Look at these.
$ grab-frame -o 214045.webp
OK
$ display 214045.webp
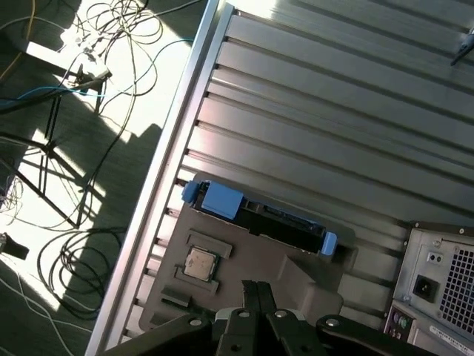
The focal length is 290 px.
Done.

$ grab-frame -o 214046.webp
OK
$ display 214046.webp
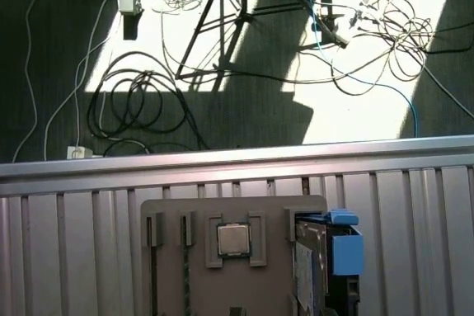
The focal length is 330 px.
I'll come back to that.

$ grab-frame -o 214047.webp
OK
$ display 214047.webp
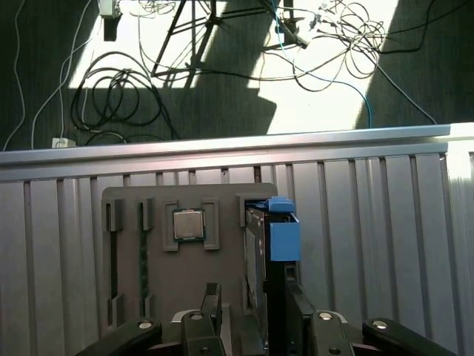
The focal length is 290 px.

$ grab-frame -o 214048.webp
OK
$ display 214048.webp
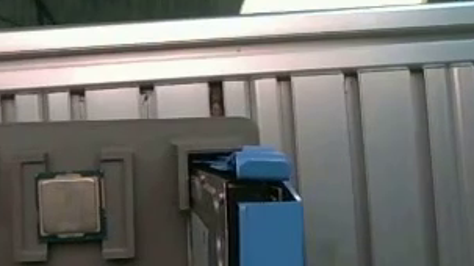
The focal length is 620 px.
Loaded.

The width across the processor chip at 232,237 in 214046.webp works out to 3 cm.
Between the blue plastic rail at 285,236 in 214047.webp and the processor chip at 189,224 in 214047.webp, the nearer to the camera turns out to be the blue plastic rail.
